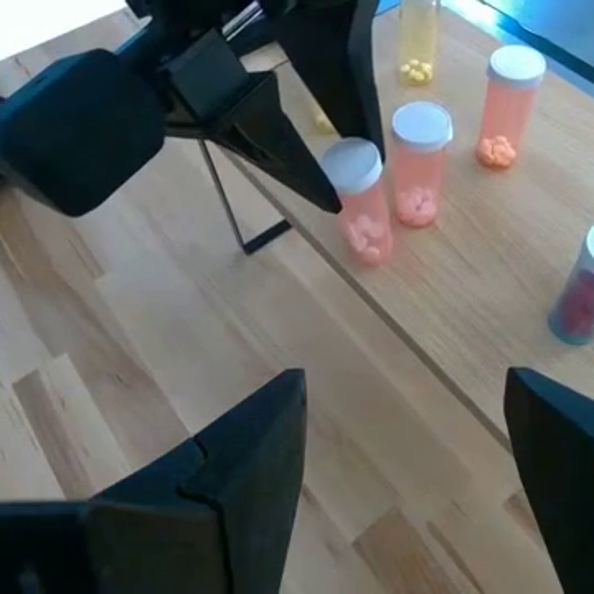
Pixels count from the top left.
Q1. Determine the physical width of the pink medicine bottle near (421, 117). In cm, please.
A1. about 2.3 cm

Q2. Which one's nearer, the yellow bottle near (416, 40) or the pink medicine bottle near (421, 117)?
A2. the pink medicine bottle

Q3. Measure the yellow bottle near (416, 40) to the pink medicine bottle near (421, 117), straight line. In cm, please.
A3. about 11.2 cm

